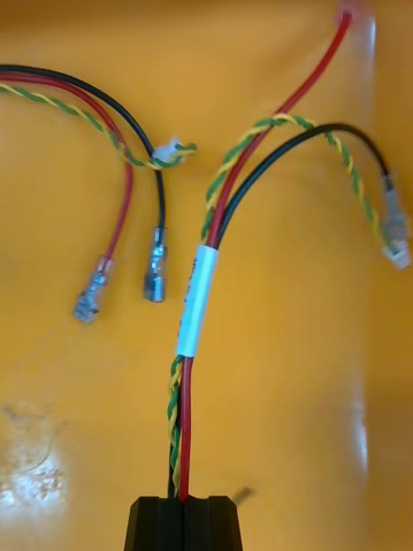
[INFO] the point at <33, 87> camera range: 12.4 cm
[INFO] the point at <395, 168> compared to the point at <219, 461>, nearer: The point at <395, 168>
[INFO] the point at <337, 98> distance from viewpoint: 13.0 cm
[INFO] depth margin the point at <221, 333> over the point at <199, 86>: 2.0 cm
[INFO] Euclidean distance the point at <199, 86> to the point at <33, 87>: 4.6 cm
